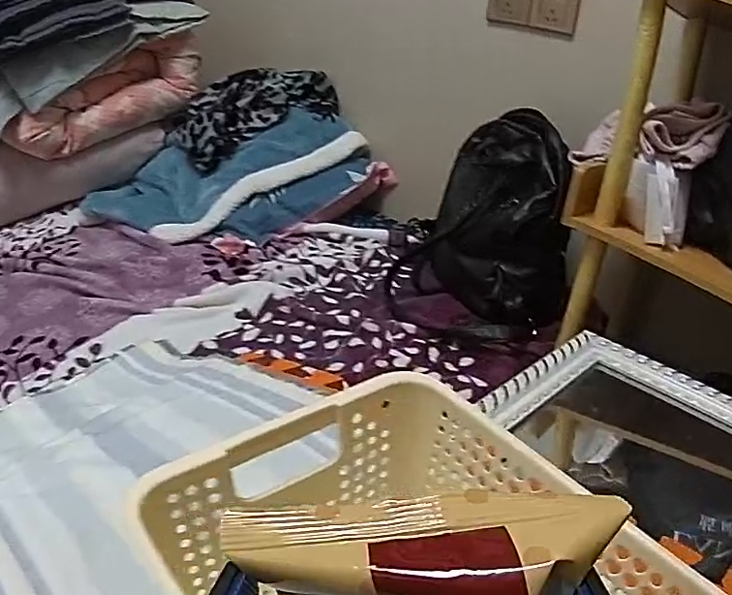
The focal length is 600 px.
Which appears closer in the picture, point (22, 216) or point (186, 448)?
point (186, 448)

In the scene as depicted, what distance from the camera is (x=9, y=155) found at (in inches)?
42.48

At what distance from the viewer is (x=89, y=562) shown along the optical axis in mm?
335

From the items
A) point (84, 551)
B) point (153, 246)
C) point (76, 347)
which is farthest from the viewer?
point (153, 246)

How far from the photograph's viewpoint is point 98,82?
1.138 m

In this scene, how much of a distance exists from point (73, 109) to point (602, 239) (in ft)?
3.488

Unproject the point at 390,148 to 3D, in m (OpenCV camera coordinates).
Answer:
(0.048, -0.316, 1.234)

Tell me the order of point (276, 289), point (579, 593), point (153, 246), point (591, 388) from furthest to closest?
point (153, 246) → point (276, 289) → point (591, 388) → point (579, 593)

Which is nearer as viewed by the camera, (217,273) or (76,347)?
(76,347)

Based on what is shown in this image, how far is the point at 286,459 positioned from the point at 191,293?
60.1 cm

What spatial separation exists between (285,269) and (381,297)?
0.161 m

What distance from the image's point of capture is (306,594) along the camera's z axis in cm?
10.7

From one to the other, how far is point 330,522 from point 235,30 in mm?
1556

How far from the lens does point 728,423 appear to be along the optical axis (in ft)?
1.708

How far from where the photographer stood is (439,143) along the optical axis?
115.1 cm

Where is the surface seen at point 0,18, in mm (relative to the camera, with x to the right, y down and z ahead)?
(-697, -579, 906)

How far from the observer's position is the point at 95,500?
15.50 inches

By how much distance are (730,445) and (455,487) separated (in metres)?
0.346

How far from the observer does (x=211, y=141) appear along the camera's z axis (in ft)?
3.736

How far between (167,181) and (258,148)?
8.23 inches

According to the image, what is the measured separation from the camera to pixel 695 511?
41.3cm

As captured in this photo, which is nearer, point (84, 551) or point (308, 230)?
point (84, 551)

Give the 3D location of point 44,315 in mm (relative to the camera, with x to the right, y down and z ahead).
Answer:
(-490, 5, 820)
